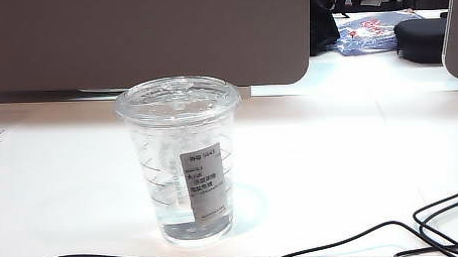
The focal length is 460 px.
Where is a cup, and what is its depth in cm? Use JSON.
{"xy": [179, 117], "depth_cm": 32.2}
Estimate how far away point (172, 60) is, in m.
0.689
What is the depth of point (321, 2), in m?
0.958
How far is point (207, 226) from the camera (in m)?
0.379
